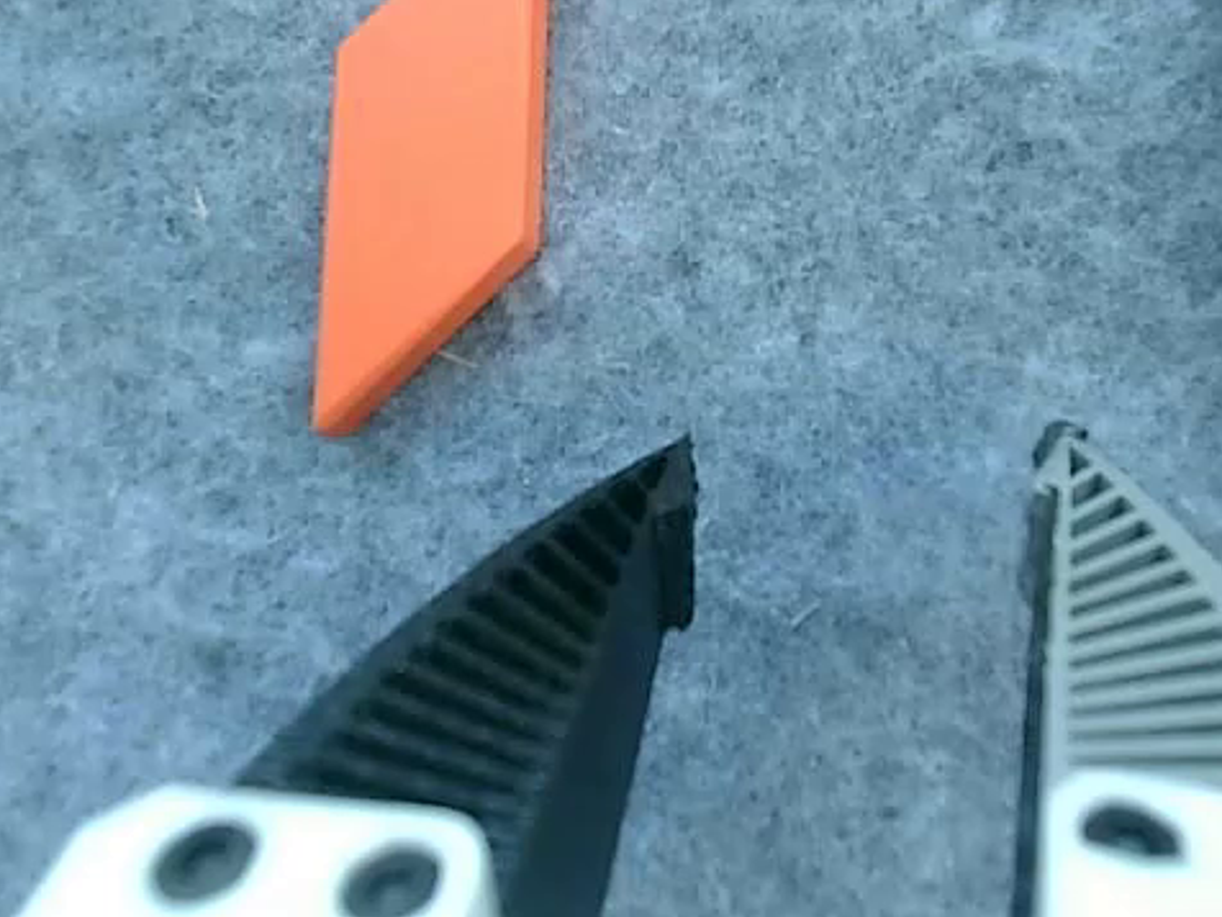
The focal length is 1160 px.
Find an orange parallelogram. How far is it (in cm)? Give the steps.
Pixel: (440, 78)
Endpoints: (331, 147), (541, 159)
Size in the image = sqrt((541 - 331)^2 + (159 - 147)^2) = 210 px
Real size: about 2.6 cm
Depth = focal length * real size / size in the image = 1160 * 2.6 / 210 = 14.4 cm
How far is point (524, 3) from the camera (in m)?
0.14
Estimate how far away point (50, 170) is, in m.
0.15
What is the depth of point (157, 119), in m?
0.15
